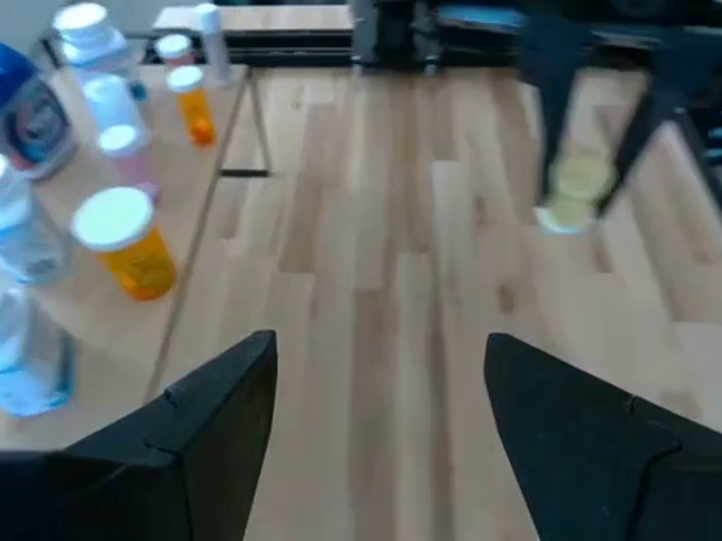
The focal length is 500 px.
1. I'm curious how wide the white cap near 115,215 is.
Options: 1.9 inches | 3.3 inches
1.9 inches
2. Give the depth of the white bottle near 5,220 relative to the camera.
Options: 5.9 inches | 11.9 inches
11.9 inches
3. Which has the lower depth value, the small pink bottle near 124,142 or the white cap near 115,215?
Options: the small pink bottle | the white cap
the white cap
